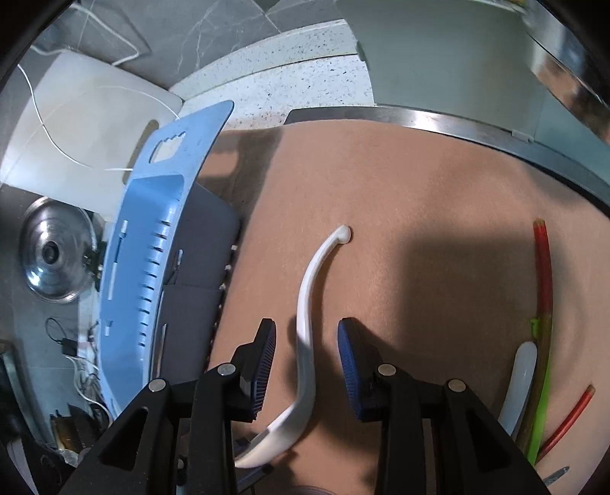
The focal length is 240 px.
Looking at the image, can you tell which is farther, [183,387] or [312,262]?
[312,262]

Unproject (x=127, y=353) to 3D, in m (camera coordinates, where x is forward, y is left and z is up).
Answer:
(0.250, 0.258, -0.129)

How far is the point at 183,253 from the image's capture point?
143mm

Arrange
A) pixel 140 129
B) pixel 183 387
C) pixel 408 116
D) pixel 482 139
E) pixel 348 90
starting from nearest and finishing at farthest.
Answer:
pixel 183 387, pixel 482 139, pixel 408 116, pixel 348 90, pixel 140 129

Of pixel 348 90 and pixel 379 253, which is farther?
pixel 348 90

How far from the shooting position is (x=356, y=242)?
0.13 metres

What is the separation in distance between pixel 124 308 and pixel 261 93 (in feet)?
1.09

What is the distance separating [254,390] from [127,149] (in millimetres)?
481

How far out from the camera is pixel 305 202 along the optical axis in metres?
0.15

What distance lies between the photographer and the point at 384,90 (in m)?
0.14

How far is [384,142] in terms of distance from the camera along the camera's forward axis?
13.0 cm

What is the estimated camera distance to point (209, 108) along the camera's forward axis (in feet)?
0.48

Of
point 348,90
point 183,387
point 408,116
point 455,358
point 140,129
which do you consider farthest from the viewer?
point 140,129

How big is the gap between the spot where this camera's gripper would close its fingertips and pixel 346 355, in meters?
0.04

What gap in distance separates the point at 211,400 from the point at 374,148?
6.13 inches

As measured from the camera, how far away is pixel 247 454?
9.6 centimetres

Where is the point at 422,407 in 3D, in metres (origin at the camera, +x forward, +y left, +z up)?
(0.063, -0.040, -0.050)

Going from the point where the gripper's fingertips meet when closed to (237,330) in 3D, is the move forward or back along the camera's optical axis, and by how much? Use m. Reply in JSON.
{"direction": "forward", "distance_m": 0.036}

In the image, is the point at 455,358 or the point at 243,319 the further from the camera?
the point at 243,319

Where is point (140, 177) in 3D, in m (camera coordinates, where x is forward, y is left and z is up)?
(0.190, 0.174, 0.092)

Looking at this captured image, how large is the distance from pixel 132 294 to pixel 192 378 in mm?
162

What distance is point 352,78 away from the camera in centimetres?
17.9

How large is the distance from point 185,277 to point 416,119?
0.21 metres

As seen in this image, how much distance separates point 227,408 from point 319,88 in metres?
0.27

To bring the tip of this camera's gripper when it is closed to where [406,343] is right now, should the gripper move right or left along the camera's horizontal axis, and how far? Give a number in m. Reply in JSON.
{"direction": "right", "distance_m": 0.049}

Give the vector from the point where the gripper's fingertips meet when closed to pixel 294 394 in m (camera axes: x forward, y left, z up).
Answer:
(0.003, 0.008, -0.045)

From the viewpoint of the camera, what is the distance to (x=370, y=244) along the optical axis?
0.409 feet
